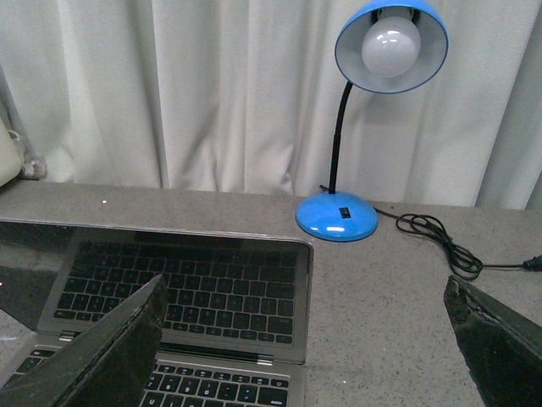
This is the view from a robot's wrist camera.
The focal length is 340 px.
### What movement along the gripper's own three axes takes its tips to the blue lamp at (373, 51)?
Right 4.0 inches; up 1.3 inches; forward 12.9 inches

